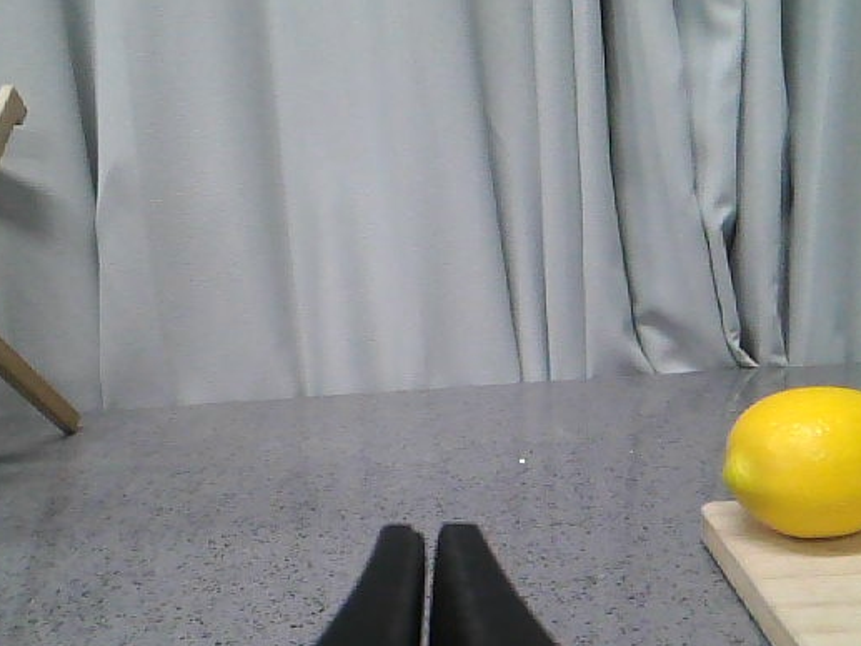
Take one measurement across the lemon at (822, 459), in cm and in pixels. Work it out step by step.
Physical size: about 6.4 cm
Edges: (822, 387), (822, 536)
Apparent size = 536 - 387 = 149 px
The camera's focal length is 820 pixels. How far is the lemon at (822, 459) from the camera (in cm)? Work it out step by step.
Depth = focal length * physical size / apparent size = 820 * 6.4 / 149 = 35.2 cm
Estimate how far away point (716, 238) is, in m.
0.679
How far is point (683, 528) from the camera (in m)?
0.423
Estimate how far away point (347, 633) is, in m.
0.083
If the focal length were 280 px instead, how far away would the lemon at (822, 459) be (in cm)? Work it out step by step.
Depth = focal length * physical size / apparent size = 280 * 6.4 / 149 = 12.0 cm
